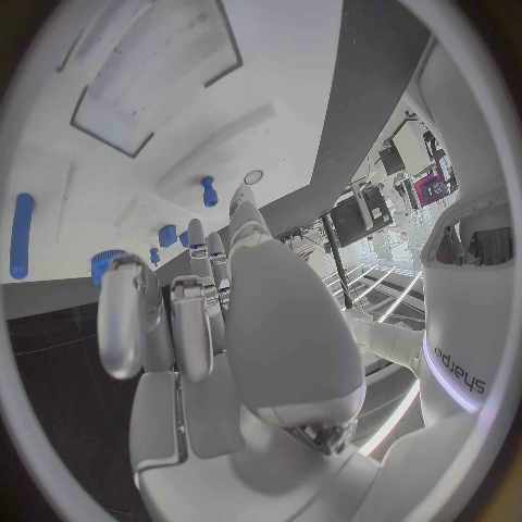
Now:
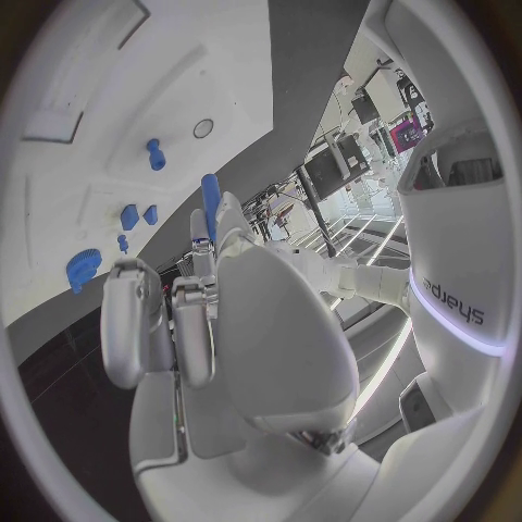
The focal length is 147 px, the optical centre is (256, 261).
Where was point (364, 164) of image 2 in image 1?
[388, 216]
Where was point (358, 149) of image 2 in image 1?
[382, 200]
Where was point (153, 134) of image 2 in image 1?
[210, 171]
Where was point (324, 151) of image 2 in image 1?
[349, 199]
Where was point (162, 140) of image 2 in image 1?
[216, 179]
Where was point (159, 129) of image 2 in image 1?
[215, 169]
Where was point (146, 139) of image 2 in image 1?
[202, 174]
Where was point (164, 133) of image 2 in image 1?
[219, 173]
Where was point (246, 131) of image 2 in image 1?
[287, 182]
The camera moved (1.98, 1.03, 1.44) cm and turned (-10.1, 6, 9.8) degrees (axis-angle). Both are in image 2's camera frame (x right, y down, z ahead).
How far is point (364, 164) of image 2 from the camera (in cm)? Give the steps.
In image 1: (388, 216)
Lens distortion: too large to triangulate
Depth by eye: about 100.8 cm
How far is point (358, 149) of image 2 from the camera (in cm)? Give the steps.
In image 1: (382, 200)
Lens distortion: too large to triangulate
Depth by eye: about 100.2 cm
